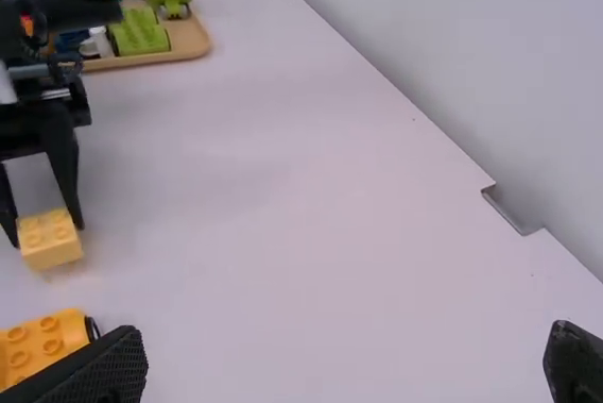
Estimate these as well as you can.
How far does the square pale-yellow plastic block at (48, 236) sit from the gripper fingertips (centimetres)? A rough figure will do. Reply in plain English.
Distance from the fingertips to the square pale-yellow plastic block at (48, 236): 27 cm.
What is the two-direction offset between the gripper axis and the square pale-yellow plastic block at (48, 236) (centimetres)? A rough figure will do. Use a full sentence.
The gripper should go 20 cm to the left and 7 cm down.
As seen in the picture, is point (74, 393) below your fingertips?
Yes.
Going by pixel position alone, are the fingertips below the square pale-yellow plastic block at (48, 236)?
Yes.
